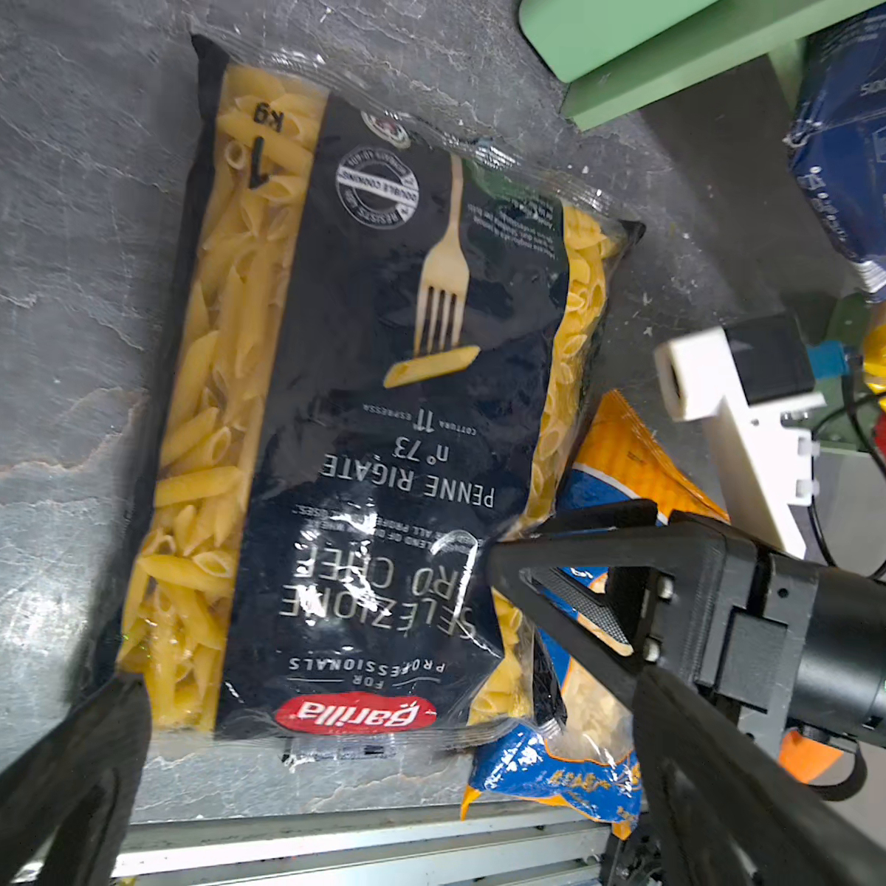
To point right at the penne bag near [392, 284], I need to shift 0.1 in to the right and 1.8 in up.
Along the tool axis, the penne bag near [392, 284] sits beyond the tool tip by 5.2 in.
